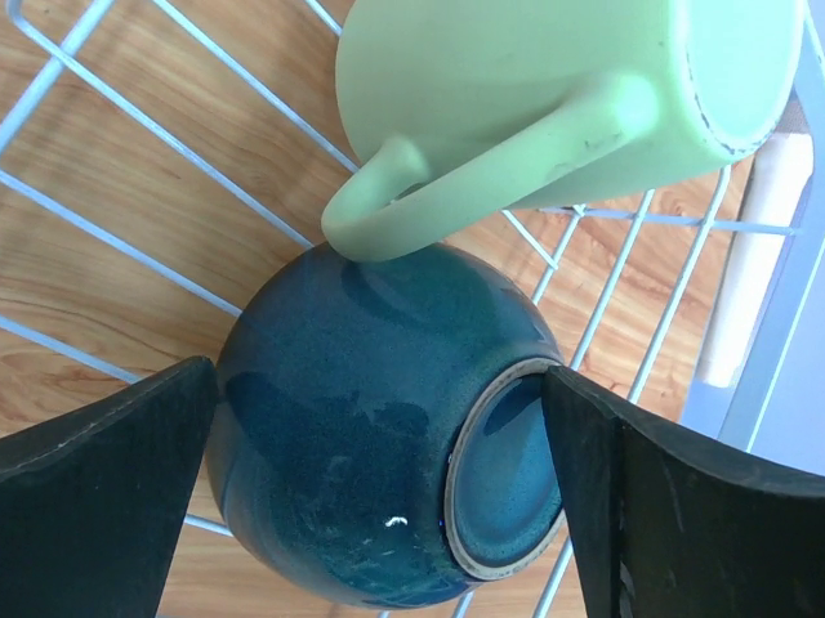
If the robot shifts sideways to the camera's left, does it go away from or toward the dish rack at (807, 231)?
Away from.
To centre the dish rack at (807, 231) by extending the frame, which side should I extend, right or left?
Right.
